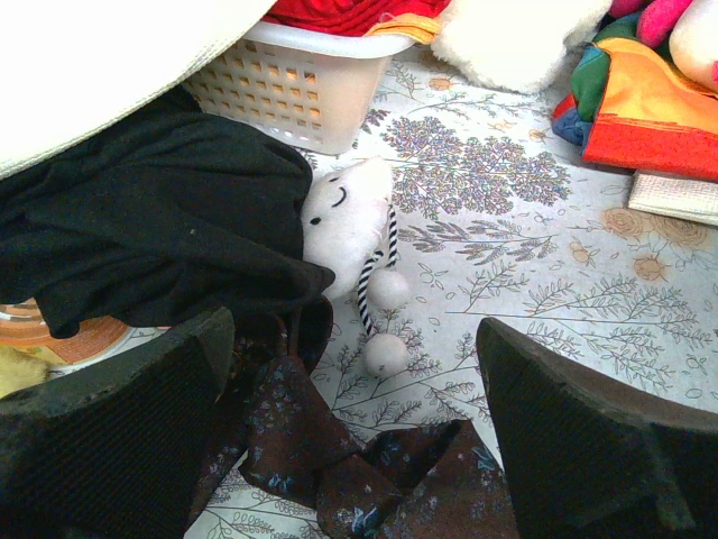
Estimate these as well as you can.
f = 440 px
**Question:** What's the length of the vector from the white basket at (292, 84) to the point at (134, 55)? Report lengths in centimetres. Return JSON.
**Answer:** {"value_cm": 10.3}

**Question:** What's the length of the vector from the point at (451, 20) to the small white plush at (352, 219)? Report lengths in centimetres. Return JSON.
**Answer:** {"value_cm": 21.9}

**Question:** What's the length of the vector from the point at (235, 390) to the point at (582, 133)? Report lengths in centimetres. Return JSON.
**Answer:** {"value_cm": 31.7}

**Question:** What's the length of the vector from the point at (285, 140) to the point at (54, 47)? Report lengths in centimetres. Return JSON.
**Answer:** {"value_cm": 15.7}

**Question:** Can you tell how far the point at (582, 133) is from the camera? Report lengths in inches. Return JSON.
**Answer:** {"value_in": 13.4}

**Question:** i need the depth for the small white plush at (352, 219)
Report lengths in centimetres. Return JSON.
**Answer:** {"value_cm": 23.8}

